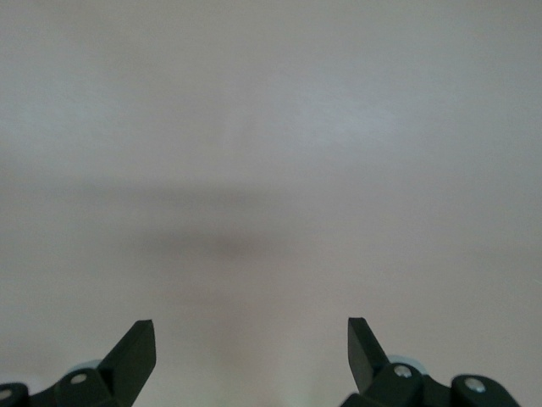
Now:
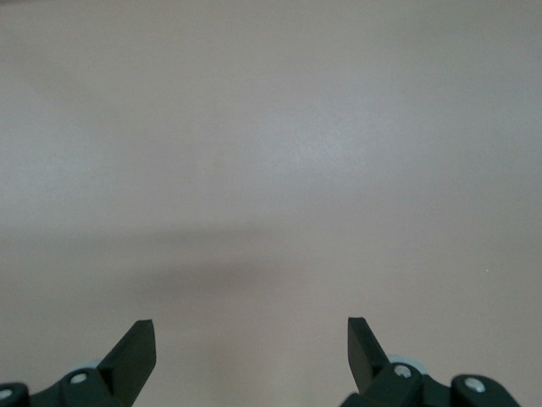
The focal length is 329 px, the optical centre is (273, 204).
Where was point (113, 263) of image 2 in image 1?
[120, 224]
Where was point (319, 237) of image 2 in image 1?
[352, 222]
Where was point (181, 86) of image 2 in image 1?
[214, 27]
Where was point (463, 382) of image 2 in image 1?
on the gripper
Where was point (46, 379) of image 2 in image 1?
[41, 336]
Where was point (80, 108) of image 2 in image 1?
[95, 43]
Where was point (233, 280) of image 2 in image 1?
[250, 258]
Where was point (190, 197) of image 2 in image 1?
[212, 161]
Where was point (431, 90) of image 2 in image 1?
[511, 64]
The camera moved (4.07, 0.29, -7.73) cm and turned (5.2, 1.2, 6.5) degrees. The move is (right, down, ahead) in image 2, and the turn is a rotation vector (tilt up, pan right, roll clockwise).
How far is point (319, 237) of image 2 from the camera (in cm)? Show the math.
In image 1: (352, 222)
Lens distortion: small
Corrected for the turn = (352, 222) rotated by (-5.2, -1.2, -6.5) degrees = (349, 243)
Shift in x = 349 - 319 = 30 px
Pixels from centre = 349 - 273 = 76 px
Depth = (focal length * move right - pixels from centre * move ahead) / shift = (329 * 4.07 - 76 * (-7.73)) / 30 = (1339.03 - (-587.48)) / 30 = 1926.51 / 30 = 64.2 cm
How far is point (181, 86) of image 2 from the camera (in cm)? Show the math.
In image 1: (214, 27)
Lens distortion: small
Corrected for the turn = (214, 27) rotated by (-5.2, -1.2, -6.5) degrees = (192, 71)
Shift in y = 71 - 86 = -15 px
Pixels from centre = 71 - 204 = -133 px
Depth = (focal length * move down - pixels from centre * move ahead) / shift = (329 * 0.29 - (-133) * (-7.73)) / (-15) = (95.41 - 1028.09) / (-15) = -932.68 / (-15) = 62.2 cm
